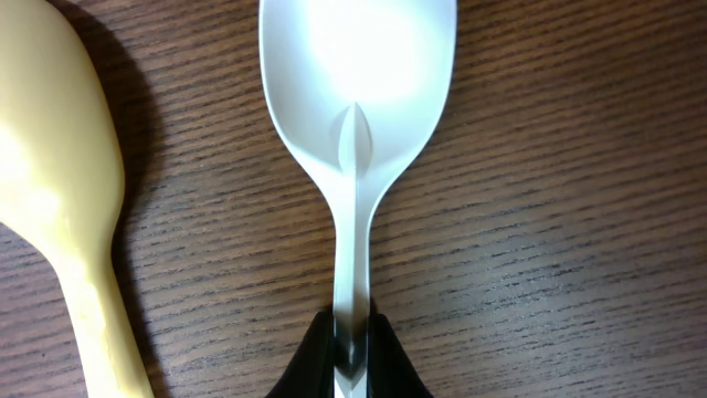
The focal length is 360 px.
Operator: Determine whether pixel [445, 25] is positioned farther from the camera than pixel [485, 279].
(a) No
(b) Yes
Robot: (a) No
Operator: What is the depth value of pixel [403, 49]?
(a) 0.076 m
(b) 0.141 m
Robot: (a) 0.076 m
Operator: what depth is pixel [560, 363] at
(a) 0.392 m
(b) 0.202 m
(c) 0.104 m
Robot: (c) 0.104 m
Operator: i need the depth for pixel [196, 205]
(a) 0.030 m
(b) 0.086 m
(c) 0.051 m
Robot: (b) 0.086 m
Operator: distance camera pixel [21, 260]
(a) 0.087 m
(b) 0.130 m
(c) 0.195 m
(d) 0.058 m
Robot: (a) 0.087 m
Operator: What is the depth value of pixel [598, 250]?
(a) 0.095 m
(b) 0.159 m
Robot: (a) 0.095 m
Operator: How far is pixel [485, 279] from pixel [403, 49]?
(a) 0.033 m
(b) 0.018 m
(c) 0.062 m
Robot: (c) 0.062 m
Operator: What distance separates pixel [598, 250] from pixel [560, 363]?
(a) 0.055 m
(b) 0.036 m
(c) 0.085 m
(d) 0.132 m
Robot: (b) 0.036 m
